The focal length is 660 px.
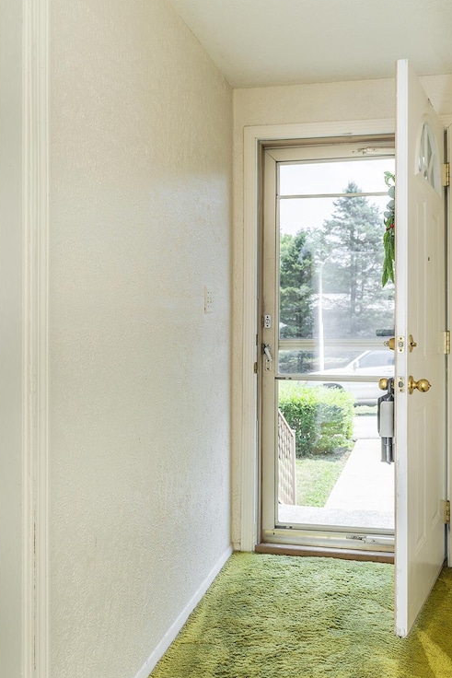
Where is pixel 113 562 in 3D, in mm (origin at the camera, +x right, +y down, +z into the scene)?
(-315, 626, 1848)

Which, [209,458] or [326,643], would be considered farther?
[209,458]

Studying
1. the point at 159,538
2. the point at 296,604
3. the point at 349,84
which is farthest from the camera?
the point at 349,84

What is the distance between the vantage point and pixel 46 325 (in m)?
1.48

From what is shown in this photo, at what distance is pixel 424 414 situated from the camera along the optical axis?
261 cm

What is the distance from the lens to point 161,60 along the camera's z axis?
223 centimetres

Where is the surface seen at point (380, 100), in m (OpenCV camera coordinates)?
(0.74, -1.14, 3.13)

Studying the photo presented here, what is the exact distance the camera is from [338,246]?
3.30m

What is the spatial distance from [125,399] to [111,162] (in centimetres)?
67

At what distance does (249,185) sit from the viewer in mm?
3261

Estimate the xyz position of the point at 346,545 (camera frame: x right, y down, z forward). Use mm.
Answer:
(605, 1037, 3288)

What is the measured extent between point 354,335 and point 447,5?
1515 mm

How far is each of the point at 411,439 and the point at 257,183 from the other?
1546 mm

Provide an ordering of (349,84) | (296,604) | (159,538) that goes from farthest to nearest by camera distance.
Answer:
(349,84) > (296,604) > (159,538)

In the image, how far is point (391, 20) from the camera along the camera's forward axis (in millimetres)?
2459

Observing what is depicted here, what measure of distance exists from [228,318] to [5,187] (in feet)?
6.16

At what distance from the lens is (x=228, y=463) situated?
3220 mm

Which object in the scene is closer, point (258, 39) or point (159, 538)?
point (159, 538)

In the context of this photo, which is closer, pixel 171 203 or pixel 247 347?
pixel 171 203

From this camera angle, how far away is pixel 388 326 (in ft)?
10.6

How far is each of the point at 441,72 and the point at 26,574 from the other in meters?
2.73

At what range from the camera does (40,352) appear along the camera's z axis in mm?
1457

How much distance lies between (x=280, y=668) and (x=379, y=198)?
2.18 metres
